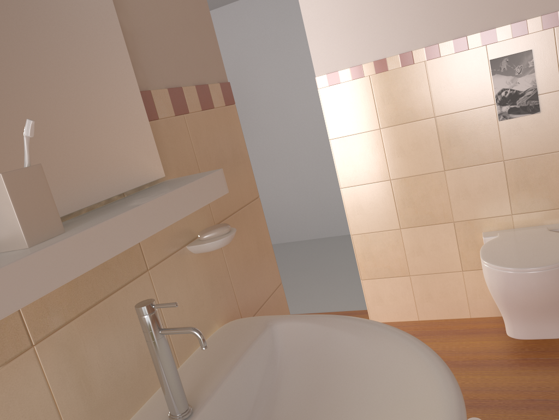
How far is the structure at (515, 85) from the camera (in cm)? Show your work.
Edges: (510, 55), (519, 116)
Real size ≈ 27.9 cm
Size in the image = √((519 − 510)² + (116 − 55)²) = 62 px
Focal length ≈ 480 px
Depth = focal length × real size / size in the image = 480 × 27.9 / 62 = 216.0 cm
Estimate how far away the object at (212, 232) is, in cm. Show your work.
Edges: (198, 235), (230, 226)
Real size ≈ 7.3 cm
Size in the image = √((230 − 198)² + (235 − 226)²) = 33 px
Depth = focal length × real size / size in the image = 480 × 7.3 / 33 = 106.2 cm
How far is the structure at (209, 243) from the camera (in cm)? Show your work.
Edges: (186, 247), (236, 230)
Real size ≈ 11.5 cm
Size in the image = √((236 − 186)² + (247 − 230)²) = 53 px
Depth = focal length × real size / size in the image = 480 × 11.5 / 53 = 104.2 cm
